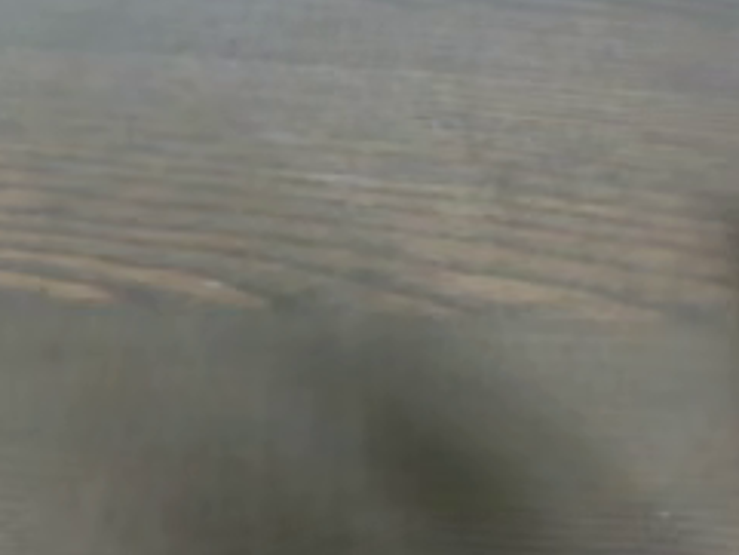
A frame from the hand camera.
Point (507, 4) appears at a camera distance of 0.511 metres.
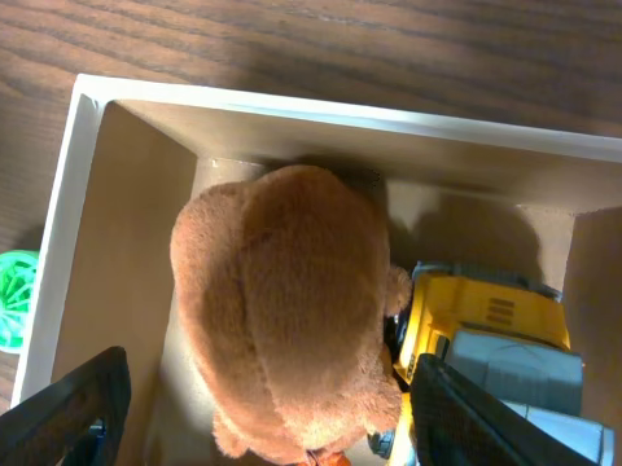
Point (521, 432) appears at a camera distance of 0.065 metres.
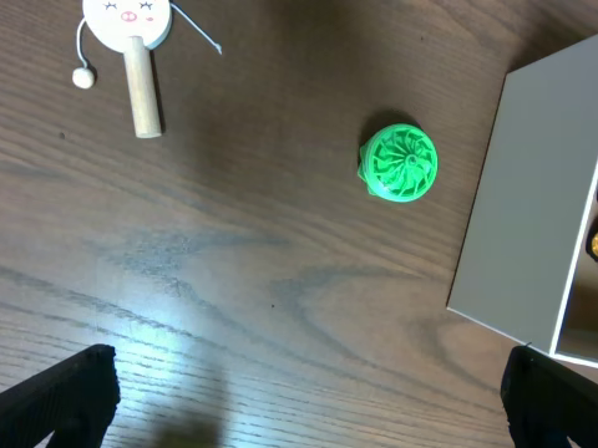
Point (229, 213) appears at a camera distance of 0.271 metres.
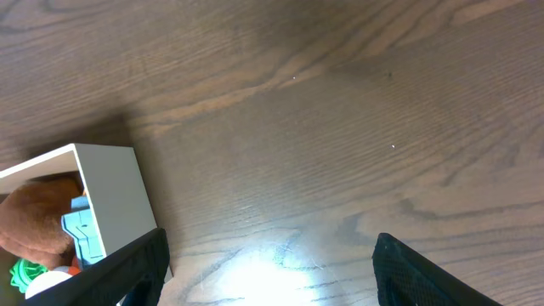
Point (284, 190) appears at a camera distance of 0.351 metres.
